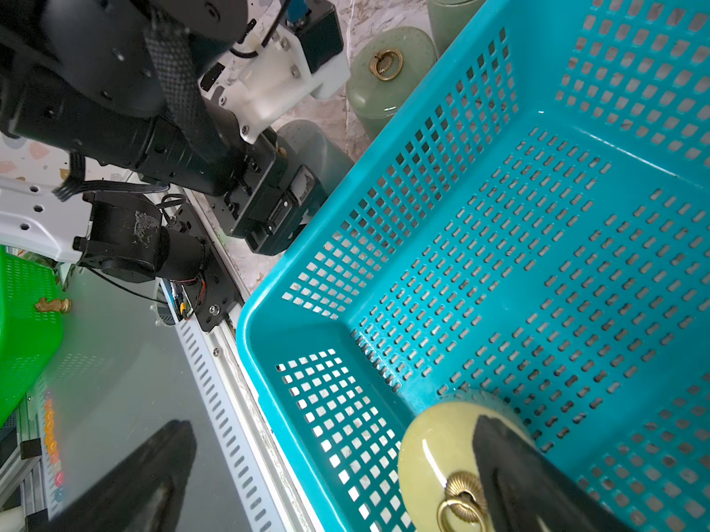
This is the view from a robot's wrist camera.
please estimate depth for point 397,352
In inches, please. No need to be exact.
Approximately 11 in
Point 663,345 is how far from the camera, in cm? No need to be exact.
Approximately 22 cm
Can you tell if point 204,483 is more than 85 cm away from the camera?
No
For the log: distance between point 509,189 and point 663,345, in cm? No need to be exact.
Approximately 15 cm
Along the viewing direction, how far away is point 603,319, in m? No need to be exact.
Approximately 0.23 m
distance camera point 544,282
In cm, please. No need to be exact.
Approximately 25 cm
